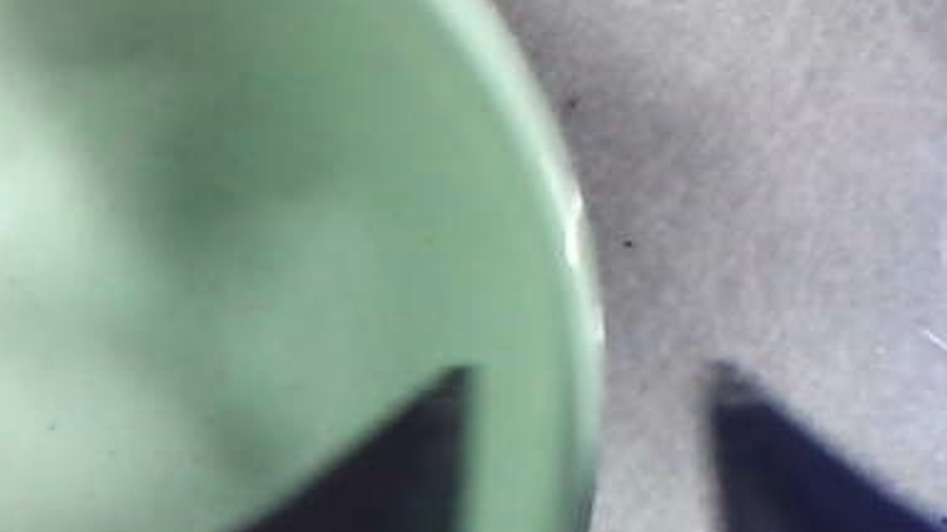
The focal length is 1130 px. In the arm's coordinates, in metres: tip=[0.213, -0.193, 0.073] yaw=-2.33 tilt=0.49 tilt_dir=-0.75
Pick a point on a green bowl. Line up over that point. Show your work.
Green bowl: pixel (150, 200)
Where the gripper would land: (594, 373)
Offset right in the picture ≈ -0.078 m
Offset up in the picture ≈ 0.031 m
Picture right, in the arm's axes = (cos(yaw), sin(yaw)) = (cos(-2.33), sin(-2.33)) = (-0.688, -0.725)
Picture up, in the arm's axes = (-sin(yaw), cos(yaw)) = (0.725, -0.688)
Move = offset right * picture right + offset up * picture up = -0.078 * (-0.688, -0.725) + 0.031 * (0.725, -0.688) = (0.076, 0.035) m
New position = tip + move = (0.213, -0.193) + (0.076, 0.035) = (0.289, -0.158) m
Length of the move = sqrt(0.076^2 + 0.035^2) = 0.084 m
Lined up to begin with (within 0.02 m)? 0.084 >= 0.02, so no
